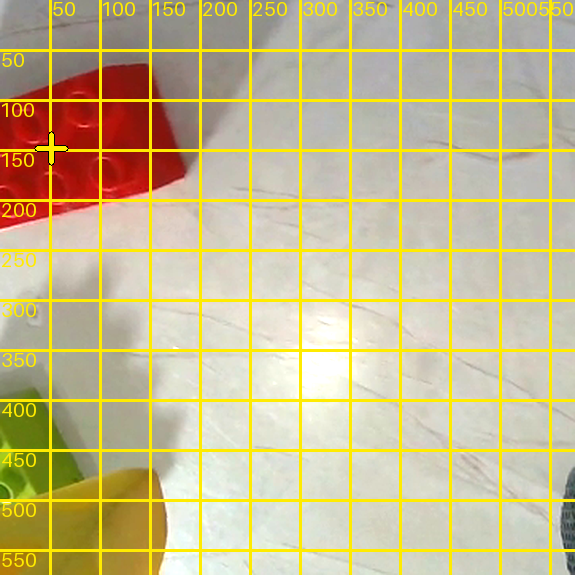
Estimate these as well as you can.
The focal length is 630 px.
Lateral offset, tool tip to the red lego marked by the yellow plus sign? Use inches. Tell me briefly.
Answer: 3.1 inches left, more or less.
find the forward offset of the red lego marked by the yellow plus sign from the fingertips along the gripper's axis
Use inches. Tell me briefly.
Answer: Roughly 3.4 inches ahead of the tips.
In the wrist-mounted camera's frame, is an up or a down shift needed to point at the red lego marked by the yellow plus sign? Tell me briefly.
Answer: Needs to go up.
